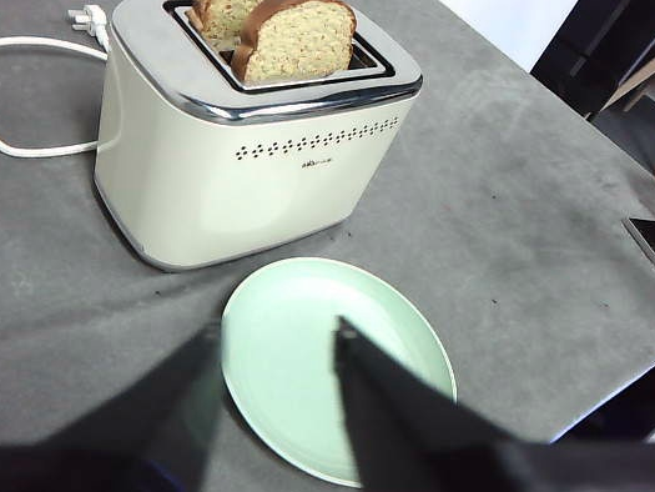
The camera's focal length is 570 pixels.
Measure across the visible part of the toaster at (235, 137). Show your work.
Actual span ≈ 24.6 cm
Opposite edges: (100, 124), (384, 152)
Apparent span = √((384 − 100)² + (152 − 124)²) = 285 px
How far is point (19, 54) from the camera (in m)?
0.639
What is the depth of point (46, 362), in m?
0.404
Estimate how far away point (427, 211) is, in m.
0.667
